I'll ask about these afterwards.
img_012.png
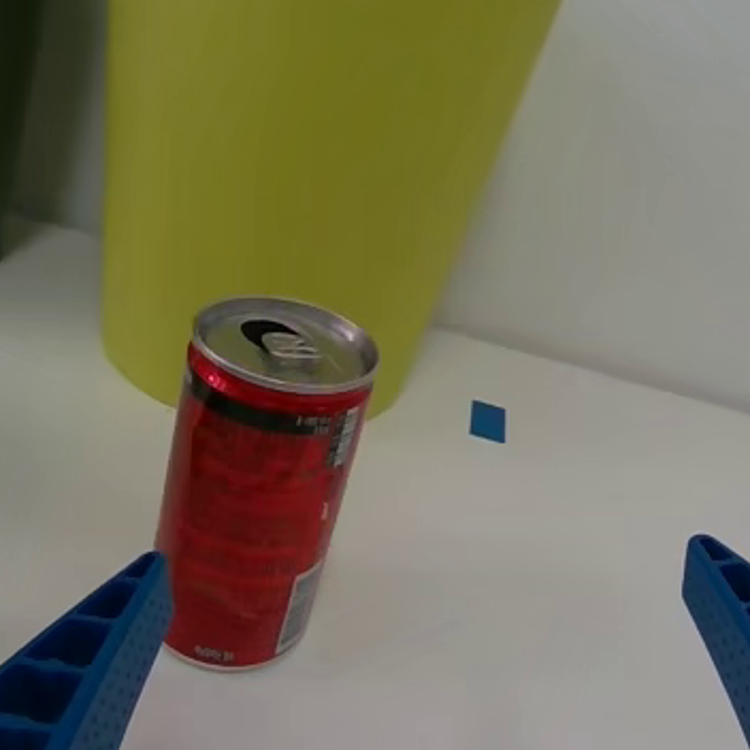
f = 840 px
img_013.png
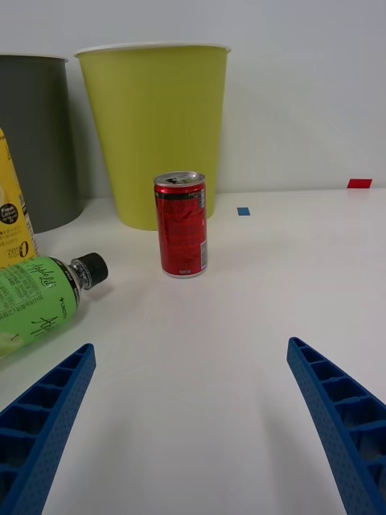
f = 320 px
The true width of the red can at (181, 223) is 5 cm.
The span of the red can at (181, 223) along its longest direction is 11 cm.
